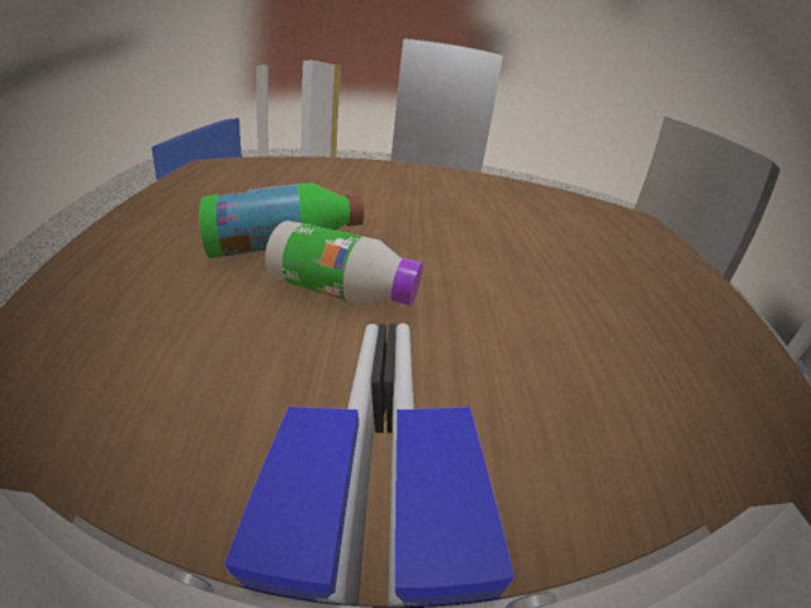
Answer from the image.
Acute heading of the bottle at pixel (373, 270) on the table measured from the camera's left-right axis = 17°
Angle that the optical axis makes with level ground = 39°
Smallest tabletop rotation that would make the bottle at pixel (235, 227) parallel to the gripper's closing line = 20°
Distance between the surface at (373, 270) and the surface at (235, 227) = 0.13 meters
